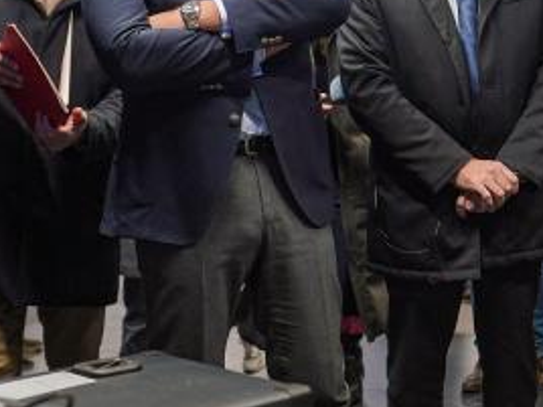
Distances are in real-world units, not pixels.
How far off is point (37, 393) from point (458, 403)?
7.97ft

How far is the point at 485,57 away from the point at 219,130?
0.69 m

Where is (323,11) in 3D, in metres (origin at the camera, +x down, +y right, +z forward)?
(-0.39, 0.11, 2.19)

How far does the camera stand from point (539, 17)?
249 cm

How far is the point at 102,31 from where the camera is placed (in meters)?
2.15

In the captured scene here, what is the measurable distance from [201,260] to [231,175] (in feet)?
0.57

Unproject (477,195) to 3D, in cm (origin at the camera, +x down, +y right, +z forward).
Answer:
(-2, 44, 232)

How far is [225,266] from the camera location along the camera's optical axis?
2138 millimetres

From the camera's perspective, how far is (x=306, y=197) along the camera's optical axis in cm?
218

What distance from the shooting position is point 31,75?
2.17 metres

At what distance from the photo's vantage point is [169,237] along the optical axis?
2.12m

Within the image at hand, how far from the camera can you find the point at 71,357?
3.06 meters

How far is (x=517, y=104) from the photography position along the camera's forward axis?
8.11 feet

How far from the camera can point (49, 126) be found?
97.6 inches

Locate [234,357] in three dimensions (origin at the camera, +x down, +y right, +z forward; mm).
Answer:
(605, -138, 4426)
